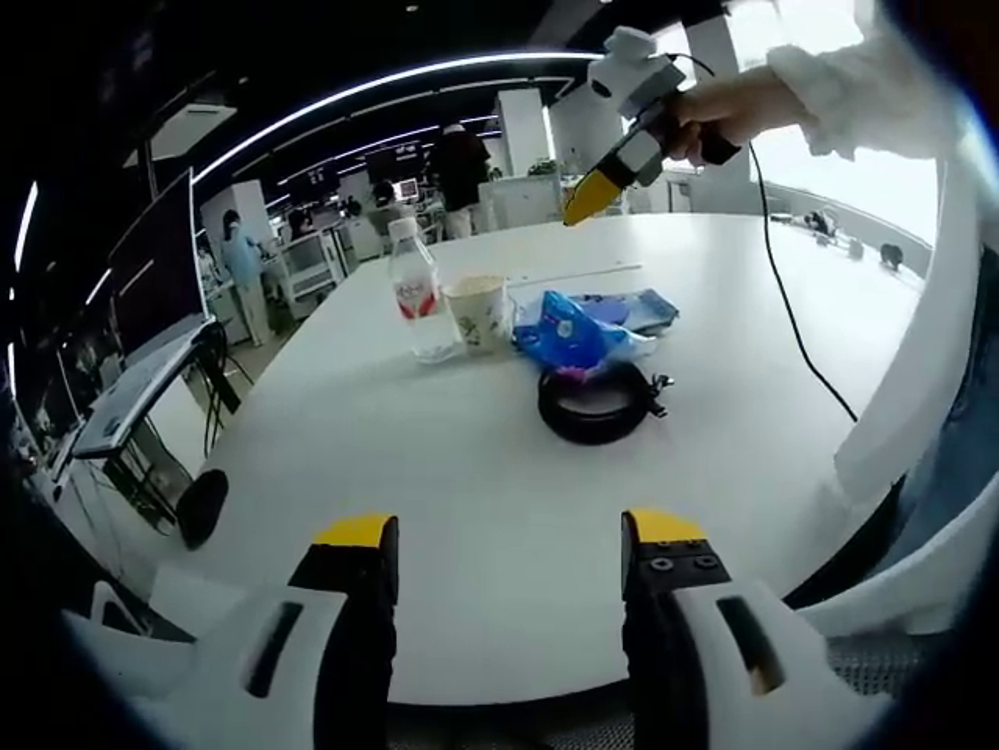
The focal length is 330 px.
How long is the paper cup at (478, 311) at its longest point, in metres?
roughly 0.097 metres
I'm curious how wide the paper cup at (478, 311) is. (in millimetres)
roughly 68 millimetres
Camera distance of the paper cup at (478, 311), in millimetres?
roughly 366 millimetres
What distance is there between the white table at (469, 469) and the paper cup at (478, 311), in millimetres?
roughly 183 millimetres
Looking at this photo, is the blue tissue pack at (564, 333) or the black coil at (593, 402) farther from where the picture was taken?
the blue tissue pack
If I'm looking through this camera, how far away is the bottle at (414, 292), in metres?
roughly 0.349 metres
